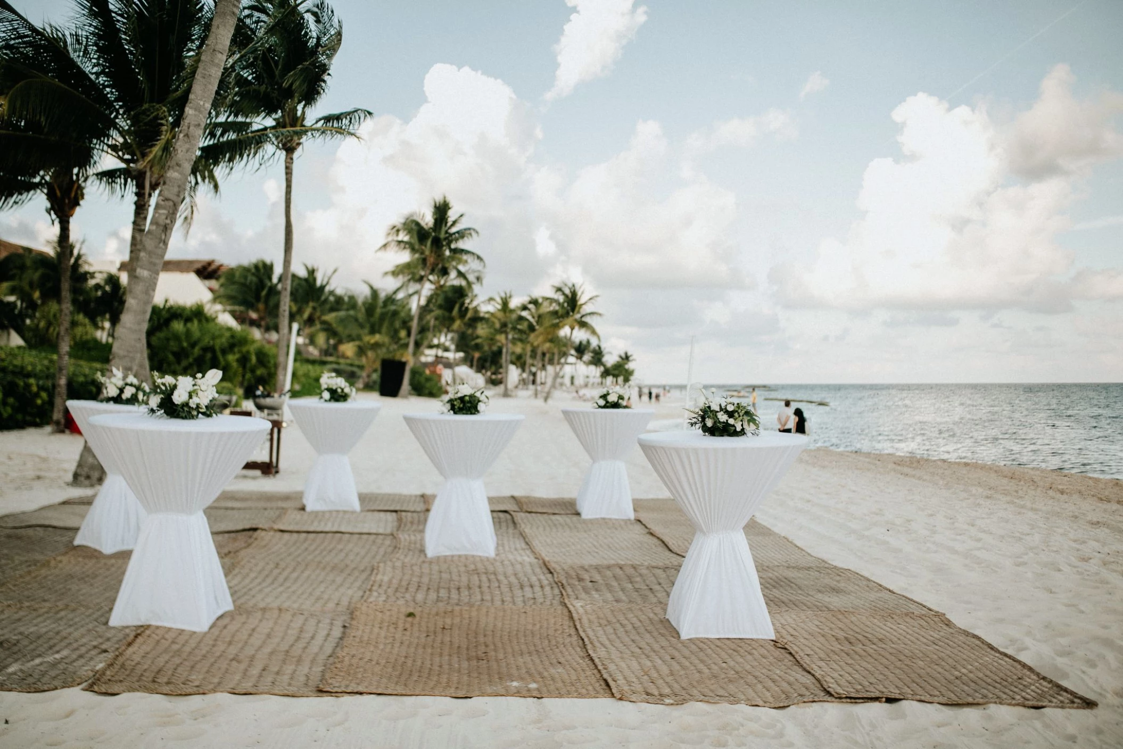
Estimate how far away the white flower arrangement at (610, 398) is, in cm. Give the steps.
Endpoints: (594, 404), (631, 404)
Physical size ≈ 34.6 cm
Size in pixels = 631 − 594 = 37 px
Focal length ≈ 630 px
Distance from the camera = focal length × physical size ÷ size in pixels = 630 × 34.6 ÷ 37 = 589.1 cm
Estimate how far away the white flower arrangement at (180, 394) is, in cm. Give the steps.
Endpoints: (149, 396), (217, 396)
Physical size ≈ 35.6 cm
Size in pixels = 217 − 149 = 68 px
Distance from the camera = focal length × physical size ÷ size in pixels = 630 × 35.6 ÷ 68 = 329.8 cm
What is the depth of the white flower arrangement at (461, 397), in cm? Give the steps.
Endpoints: (440, 399), (488, 399)
Physical size ≈ 36.2 cm
Size in pixels = 488 − 440 = 48 px
Distance from the camera = focal length × physical size ÷ size in pixels = 630 × 36.2 ÷ 48 = 475.1 cm
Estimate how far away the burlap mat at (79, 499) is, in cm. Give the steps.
Endpoints: (62, 501), (94, 498)
Physical size ≈ 29.1 cm
Size in pixels = √((94 − 62)² + (501 − 498)²) = 32 px
Distance from the camera = focal length × physical size ÷ size in pixels = 630 × 29.1 ÷ 32 = 572.9 cm
